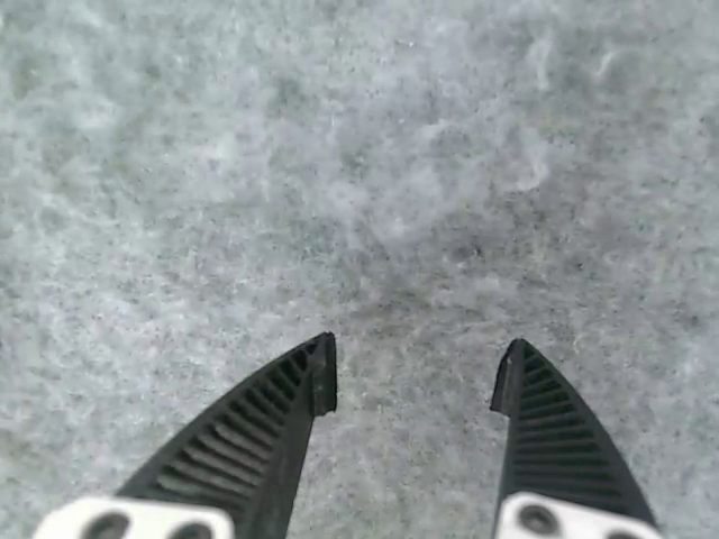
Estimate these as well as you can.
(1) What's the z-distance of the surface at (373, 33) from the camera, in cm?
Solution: about 13.4cm
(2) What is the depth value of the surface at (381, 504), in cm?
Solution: about 14.9cm
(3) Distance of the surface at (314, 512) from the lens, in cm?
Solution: about 14.9cm
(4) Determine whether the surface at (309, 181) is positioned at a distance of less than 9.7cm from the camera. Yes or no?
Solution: no
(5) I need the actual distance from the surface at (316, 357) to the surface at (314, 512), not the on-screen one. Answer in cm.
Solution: about 6.0cm
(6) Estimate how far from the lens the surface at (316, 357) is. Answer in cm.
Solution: about 11.7cm
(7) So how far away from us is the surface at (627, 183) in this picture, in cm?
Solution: about 14.2cm
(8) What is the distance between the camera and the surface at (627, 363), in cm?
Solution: about 14.8cm
